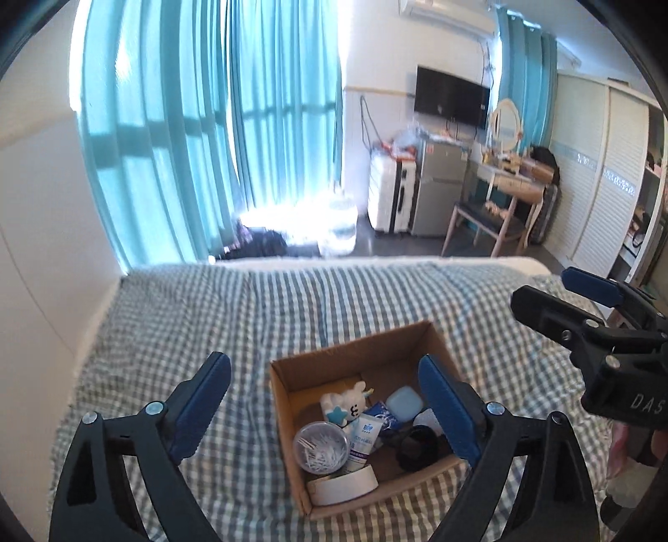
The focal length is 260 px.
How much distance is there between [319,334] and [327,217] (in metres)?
1.333

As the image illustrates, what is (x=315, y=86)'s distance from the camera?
5.343 ft

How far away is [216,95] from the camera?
1.366 meters

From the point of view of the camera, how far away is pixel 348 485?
0.212 metres

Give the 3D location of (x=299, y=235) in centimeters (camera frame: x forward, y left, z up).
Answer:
(192.6, 19.2, 38.1)

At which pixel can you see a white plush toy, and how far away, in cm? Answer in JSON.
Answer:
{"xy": [349, 402], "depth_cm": 30.8}

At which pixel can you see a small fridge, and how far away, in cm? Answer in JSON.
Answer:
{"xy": [439, 188], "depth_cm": 172.5}

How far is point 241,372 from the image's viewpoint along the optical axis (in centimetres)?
38.2

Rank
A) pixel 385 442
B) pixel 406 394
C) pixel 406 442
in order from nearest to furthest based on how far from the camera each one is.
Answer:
1. pixel 406 442
2. pixel 385 442
3. pixel 406 394

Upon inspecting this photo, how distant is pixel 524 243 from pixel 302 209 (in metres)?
2.151

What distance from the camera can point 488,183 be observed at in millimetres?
1653

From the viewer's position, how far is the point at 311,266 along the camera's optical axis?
64.8cm

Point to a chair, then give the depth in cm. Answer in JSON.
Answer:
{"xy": [480, 221], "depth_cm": 137.5}

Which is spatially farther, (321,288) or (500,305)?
(321,288)

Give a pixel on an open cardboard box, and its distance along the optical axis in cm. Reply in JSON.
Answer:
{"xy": [292, 375], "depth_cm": 31.8}

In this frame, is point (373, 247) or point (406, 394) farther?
point (373, 247)

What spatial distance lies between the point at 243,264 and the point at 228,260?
1072mm

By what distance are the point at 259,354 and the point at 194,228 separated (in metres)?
1.171

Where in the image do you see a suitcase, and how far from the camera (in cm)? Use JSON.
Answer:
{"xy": [393, 196], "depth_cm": 175.9}

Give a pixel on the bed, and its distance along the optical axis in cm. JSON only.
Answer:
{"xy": [251, 309], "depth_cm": 48.9}

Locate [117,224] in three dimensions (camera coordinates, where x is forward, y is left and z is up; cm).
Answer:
(68.1, 74.2, 22.2)

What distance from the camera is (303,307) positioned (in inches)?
18.83

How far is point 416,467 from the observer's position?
24.0 cm
